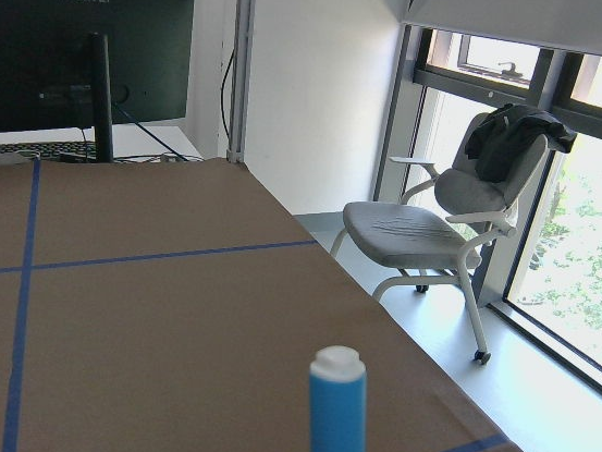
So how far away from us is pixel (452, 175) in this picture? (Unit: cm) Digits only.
210.4
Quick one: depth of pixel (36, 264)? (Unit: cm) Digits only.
62.6
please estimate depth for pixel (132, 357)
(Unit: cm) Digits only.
49.3
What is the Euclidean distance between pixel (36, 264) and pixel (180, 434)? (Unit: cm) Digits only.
33.7
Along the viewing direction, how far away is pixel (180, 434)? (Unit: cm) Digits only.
41.6
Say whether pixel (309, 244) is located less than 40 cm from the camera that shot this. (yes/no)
No
